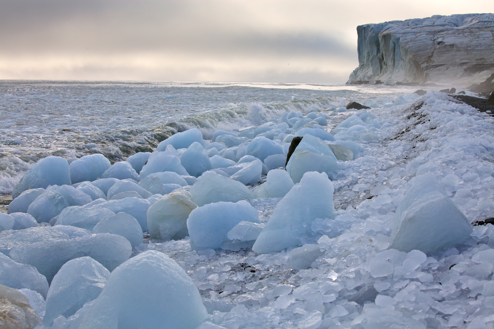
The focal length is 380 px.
1. If you measured the translucent ice chunk @ (73, 250) with a tape, what would you get along its longest side? [centimetres] Just the number.
89
2. In this picture, how far from the camera is the translucent ice chunk @ (73, 250)? [centimetres] Just the number.
280
